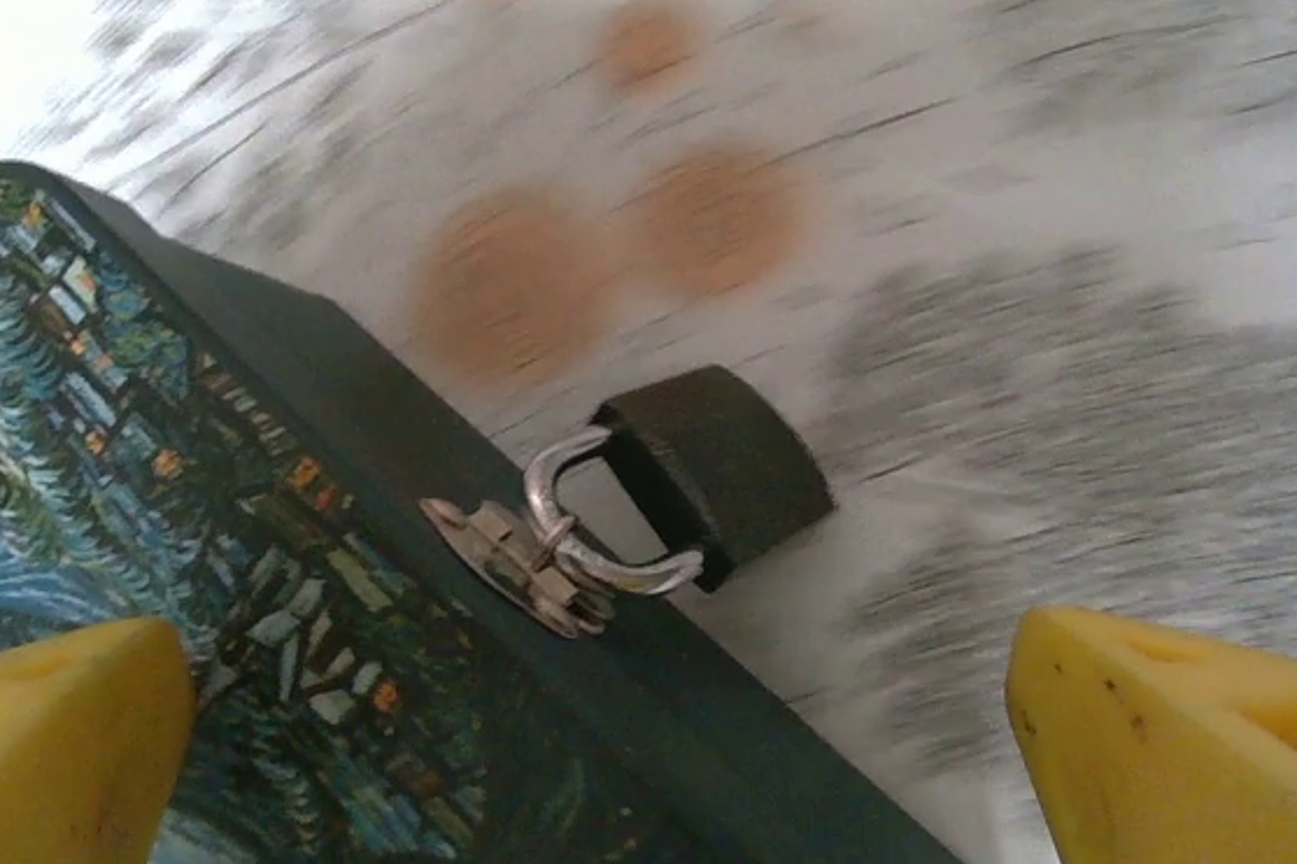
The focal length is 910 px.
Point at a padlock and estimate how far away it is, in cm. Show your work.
Pixel: (716, 464)
Edges: (614, 399), (729, 574)
Span in pixels = sqrt((729 - 614)^2 + (574 - 399)^2) = 209 px
Real span: about 3.1 cm
Depth = focal length * real span / span in pixels = 910 * 3.1 / 209 = 13.5 cm
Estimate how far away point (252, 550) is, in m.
0.10
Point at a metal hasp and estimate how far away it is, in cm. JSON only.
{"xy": [511, 557], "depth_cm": 10.9}
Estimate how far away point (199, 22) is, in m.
0.21
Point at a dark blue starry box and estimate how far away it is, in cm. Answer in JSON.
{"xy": [115, 452], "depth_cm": 10.3}
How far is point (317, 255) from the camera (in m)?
0.19
